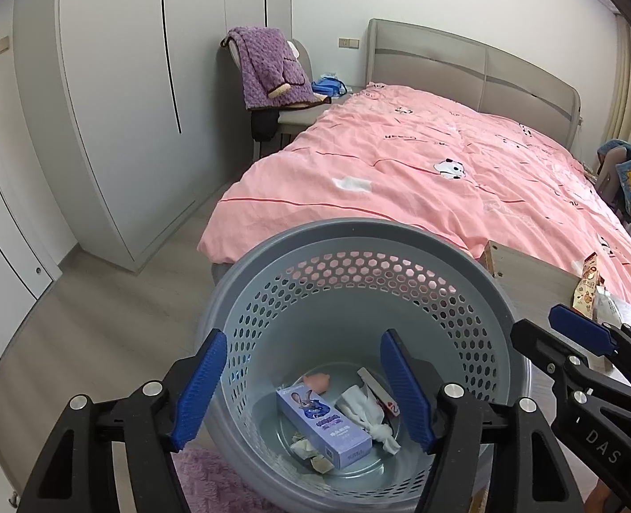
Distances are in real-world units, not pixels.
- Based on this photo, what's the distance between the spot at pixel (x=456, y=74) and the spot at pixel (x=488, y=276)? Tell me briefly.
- approx 2.11 m
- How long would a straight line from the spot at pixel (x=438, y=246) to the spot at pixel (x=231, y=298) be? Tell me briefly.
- I get 0.20 m.
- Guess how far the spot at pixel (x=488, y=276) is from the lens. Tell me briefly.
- I'd say 0.22 m.
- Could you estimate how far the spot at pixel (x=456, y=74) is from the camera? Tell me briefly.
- Somewhere near 1.51 m.
